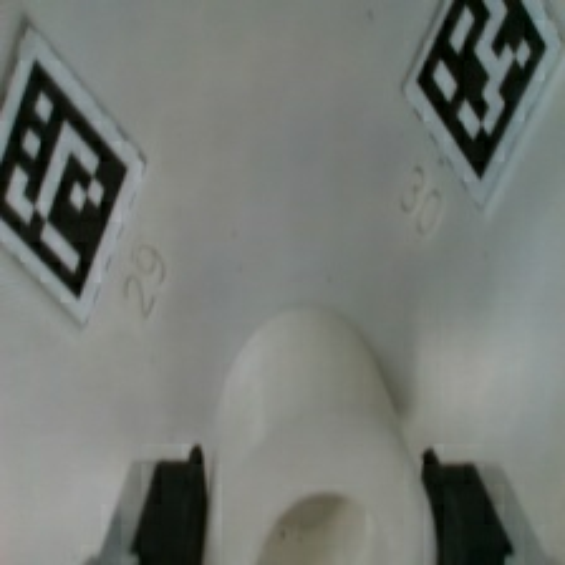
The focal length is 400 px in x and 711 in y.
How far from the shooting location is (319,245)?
0.293ft

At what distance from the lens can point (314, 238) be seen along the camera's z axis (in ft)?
0.29

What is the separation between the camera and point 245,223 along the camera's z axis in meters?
0.09

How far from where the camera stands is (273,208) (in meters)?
0.09

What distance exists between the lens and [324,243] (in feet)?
0.29

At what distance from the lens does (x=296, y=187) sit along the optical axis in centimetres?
8.7

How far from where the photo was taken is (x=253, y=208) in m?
0.09

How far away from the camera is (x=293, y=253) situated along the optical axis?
0.293 feet

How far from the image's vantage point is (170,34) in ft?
0.27
